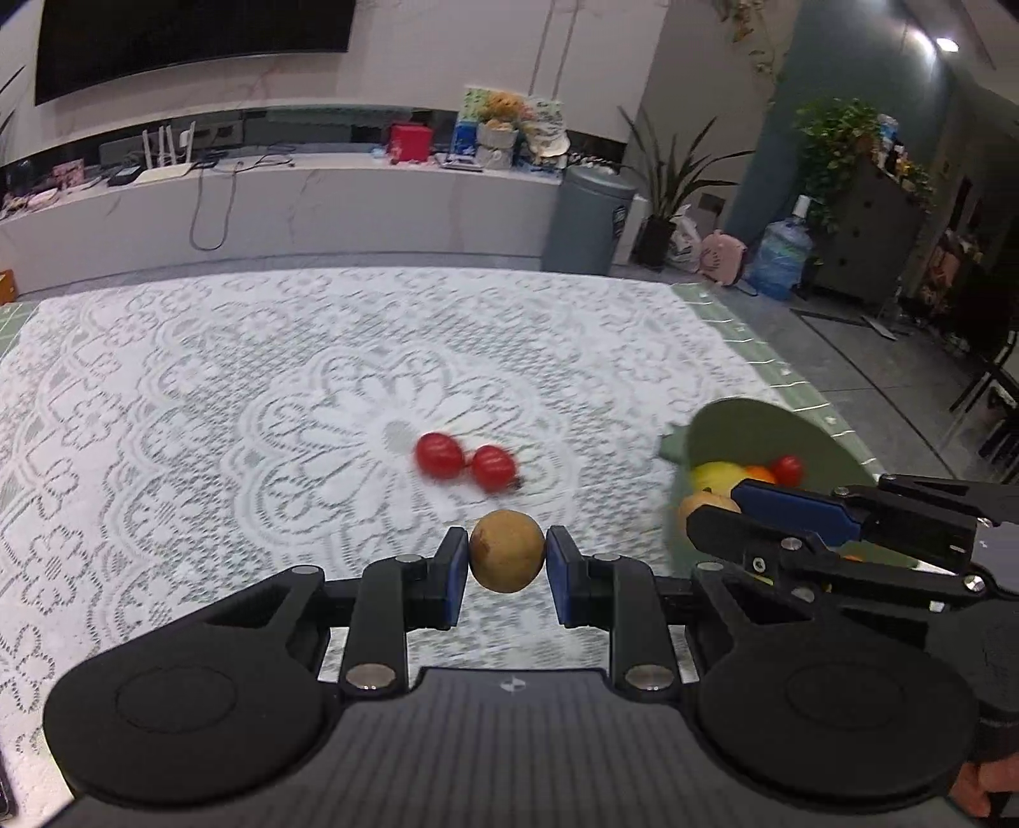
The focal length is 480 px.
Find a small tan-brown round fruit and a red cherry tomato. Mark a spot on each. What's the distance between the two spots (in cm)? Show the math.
Small tan-brown round fruit: pixel (507, 541), depth ≈ 14.6 cm
Red cherry tomato: pixel (437, 452), depth ≈ 30.8 cm
Difference across the image ≈ 5.1 cm
Depth difference = 30.8 − 14.6 = 16.2 cm
Straight-line distance = √(difference across the image² + depth difference²) = √(5.1² + 16.2²) = 17.0 cm
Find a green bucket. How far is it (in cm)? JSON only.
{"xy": [748, 432], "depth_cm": 33.5}
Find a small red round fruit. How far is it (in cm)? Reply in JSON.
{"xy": [787, 470], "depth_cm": 32.7}
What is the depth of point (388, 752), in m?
0.045
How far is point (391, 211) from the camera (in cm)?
142.1
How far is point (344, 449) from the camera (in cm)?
32.0
